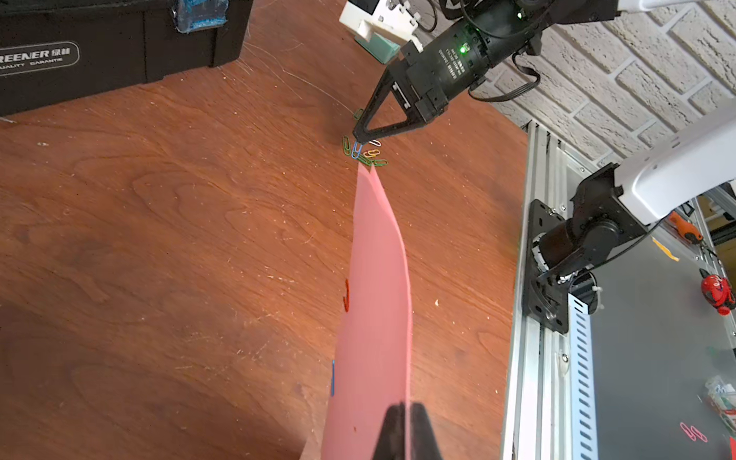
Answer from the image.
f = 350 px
Would you say point <245, 178> or point <96, 203> is farther from the camera?
Point <245, 178>, it's more distant.
Give the depth of point <693, 65> relative to the camera. No need to be exact.
The depth is 20 inches.
Would point <89, 273> be more than 7 inches from the camera in this shot?
yes
Depth estimate for point <59, 240>, please. No need to be exact.
Looks like 11 inches.
What's the spatial distance between point <293, 32> and point <59, 240>? No need to be exact.
Around 14 inches.
please estimate depth for point <293, 32>
No need to be exact.
Approximately 19 inches.
